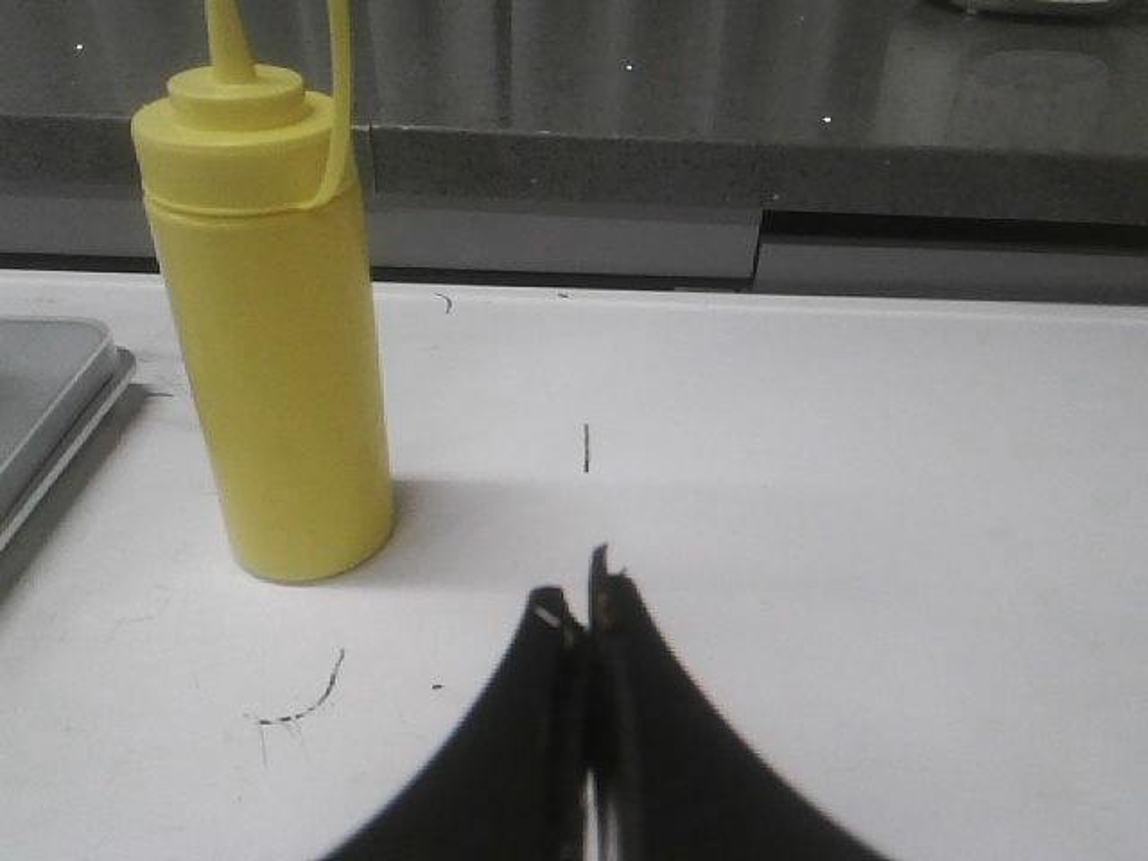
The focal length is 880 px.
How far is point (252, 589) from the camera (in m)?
0.322
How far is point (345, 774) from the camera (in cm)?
26.2
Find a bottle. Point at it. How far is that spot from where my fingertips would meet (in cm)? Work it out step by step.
Where the fingertips would meet: at (591, 652), depth ≈ 11.7 cm
Bottle: at (253, 198), depth ≈ 24.8 cm
Forward = object depth - fingertip depth = 24.8 - 11.7 = 13.1 cm
Right of the fingertips ≈ -9.1 cm
Down from the fingertips ≈ -9.1 cm
Straight-line distance = sqrt(forward^2 + right^2 + down^2) = sqrt(13.1^2 + (-9.1)^2 + (-9.1)^2) = 18.4 cm
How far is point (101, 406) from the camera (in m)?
0.380
